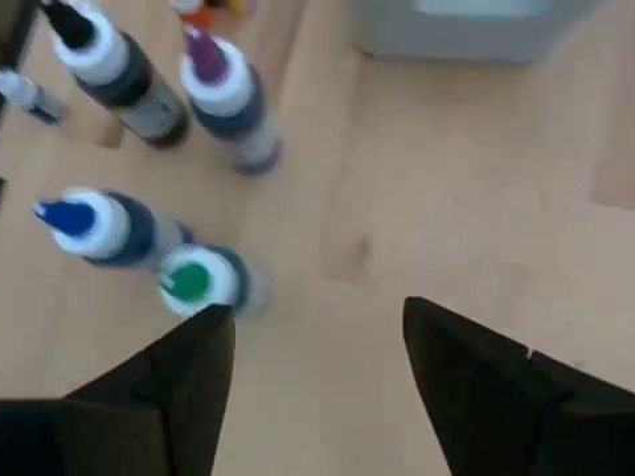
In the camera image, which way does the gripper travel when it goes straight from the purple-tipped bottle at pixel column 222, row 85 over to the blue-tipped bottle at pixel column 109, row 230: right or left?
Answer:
left
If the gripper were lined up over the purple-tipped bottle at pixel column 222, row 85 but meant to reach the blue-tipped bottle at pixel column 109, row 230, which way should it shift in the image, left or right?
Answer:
left
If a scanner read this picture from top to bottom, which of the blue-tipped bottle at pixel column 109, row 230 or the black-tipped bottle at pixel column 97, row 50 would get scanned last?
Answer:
the blue-tipped bottle
